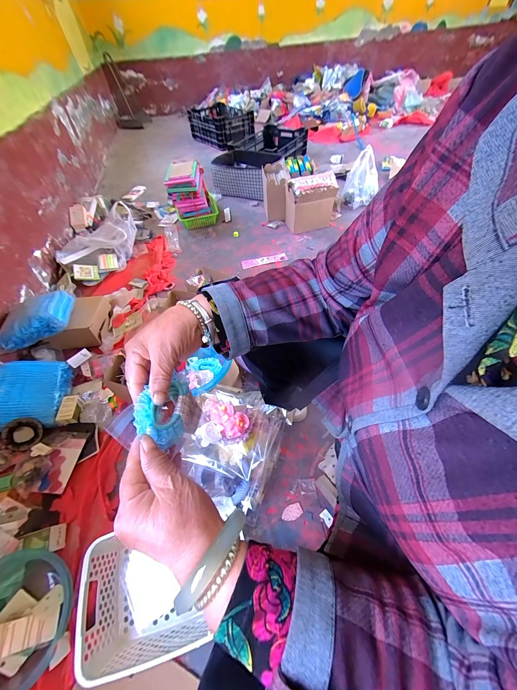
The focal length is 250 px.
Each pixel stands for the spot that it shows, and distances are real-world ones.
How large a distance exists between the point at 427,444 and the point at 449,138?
211 mm

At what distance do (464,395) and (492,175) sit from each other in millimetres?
128

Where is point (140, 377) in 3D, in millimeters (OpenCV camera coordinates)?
(-127, 35, 265)

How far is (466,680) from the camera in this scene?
0.149 metres

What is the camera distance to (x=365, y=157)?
1.467 m

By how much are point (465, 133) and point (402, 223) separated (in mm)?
60

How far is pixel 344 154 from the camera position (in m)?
2.106

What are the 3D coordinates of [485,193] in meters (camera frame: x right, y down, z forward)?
(0.131, -0.087, 0.141)

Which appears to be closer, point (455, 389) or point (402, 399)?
point (455, 389)

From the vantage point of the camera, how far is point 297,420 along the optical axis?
2.502 ft

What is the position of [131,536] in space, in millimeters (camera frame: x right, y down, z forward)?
(-93, 141, 181)

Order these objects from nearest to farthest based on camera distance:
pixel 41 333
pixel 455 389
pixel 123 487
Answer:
1. pixel 455 389
2. pixel 123 487
3. pixel 41 333

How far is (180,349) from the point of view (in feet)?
0.881

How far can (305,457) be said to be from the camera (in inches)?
27.98

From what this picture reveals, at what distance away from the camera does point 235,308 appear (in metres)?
0.300

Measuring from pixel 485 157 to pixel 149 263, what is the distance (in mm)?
1502

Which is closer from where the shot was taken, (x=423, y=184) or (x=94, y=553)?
(x=423, y=184)

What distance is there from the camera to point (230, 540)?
19.1 centimetres

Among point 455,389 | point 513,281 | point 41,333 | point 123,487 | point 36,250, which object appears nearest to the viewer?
point 513,281

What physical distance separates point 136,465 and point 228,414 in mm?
270

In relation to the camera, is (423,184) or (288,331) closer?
(423,184)

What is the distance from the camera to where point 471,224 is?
0.465 ft

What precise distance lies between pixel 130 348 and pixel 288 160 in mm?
1674
